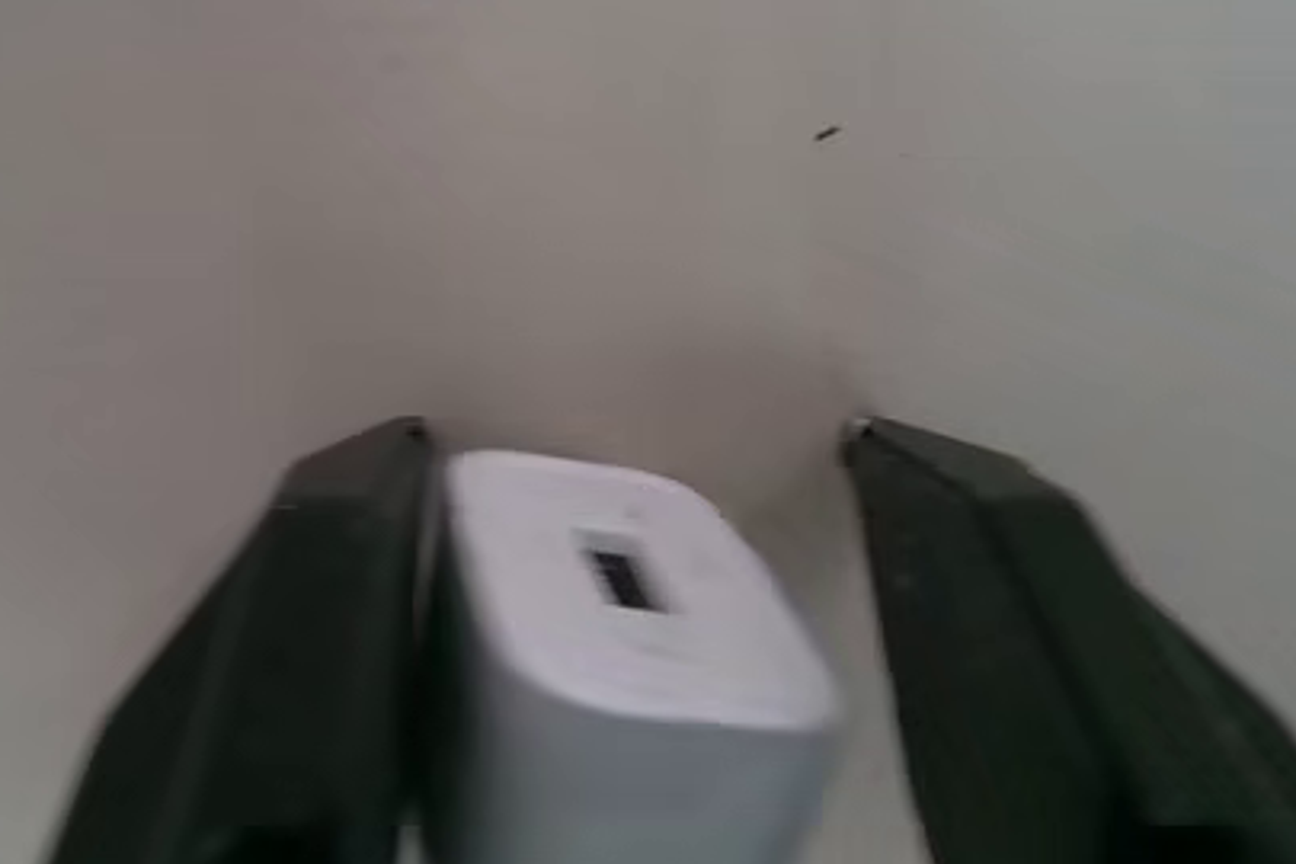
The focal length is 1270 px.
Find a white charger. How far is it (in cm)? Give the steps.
Position in the image: (612, 750)
Edge pixels: (425, 785), (803, 831)
Apparent size = √((803 − 425)² + (831 − 785)²) = 381 px
True size ≈ 2.5 cm
Distance from the camera = focal length × true size ÷ apparent size = 1270 × 2.5 ÷ 381 = 8.3 cm
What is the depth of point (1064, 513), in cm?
8.3
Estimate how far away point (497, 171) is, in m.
0.103
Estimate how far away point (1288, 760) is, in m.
0.068
